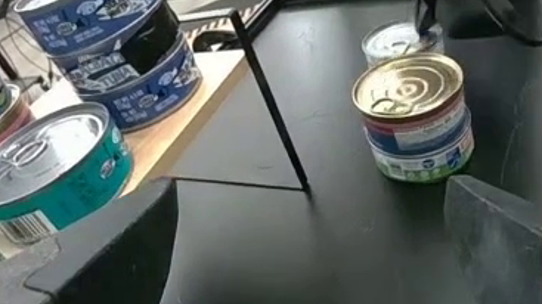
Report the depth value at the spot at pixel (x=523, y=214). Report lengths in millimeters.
About 84 mm
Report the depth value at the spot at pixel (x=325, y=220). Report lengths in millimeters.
About 400 mm
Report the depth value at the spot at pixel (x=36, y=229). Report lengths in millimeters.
About 245 mm
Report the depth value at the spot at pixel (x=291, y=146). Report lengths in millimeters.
About 409 mm
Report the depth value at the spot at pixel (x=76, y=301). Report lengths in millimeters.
About 64 mm
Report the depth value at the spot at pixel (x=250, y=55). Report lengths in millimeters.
About 350 mm
